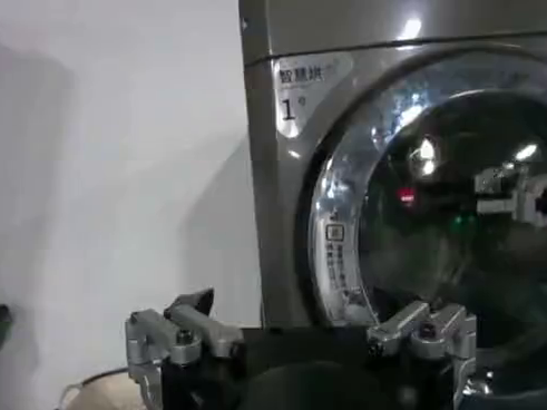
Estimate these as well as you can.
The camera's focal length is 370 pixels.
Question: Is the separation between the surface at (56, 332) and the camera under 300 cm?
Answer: Yes.

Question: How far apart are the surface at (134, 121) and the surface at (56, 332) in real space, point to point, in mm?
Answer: 826 mm.

